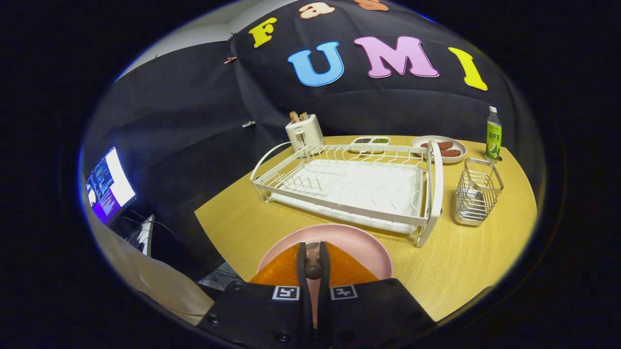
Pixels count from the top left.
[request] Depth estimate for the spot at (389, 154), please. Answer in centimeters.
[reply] 46.1 centimeters
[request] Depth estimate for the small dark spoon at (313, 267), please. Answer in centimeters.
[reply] 9.8 centimeters
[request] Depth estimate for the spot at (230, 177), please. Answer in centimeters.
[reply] 96.4 centimeters
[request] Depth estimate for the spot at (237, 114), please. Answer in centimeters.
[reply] 90.3 centimeters
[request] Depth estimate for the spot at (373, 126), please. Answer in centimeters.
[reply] 70.7 centimeters
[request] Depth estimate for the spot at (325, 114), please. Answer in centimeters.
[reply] 79.0 centimeters
